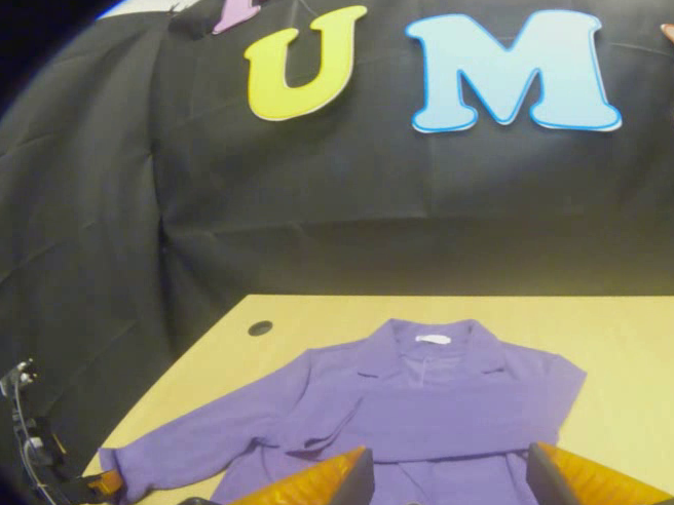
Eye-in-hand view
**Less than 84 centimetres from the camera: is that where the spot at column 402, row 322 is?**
Yep.

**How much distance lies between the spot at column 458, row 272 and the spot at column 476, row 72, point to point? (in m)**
0.439 metres.

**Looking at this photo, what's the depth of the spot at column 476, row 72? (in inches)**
18.3 inches.

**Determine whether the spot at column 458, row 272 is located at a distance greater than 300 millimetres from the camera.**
Yep.

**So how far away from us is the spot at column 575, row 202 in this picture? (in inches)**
17.9 inches.

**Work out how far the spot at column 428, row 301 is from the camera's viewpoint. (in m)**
0.623 metres.

